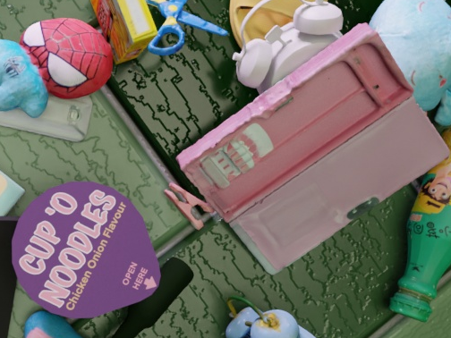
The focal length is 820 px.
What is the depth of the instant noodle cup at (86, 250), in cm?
78.6
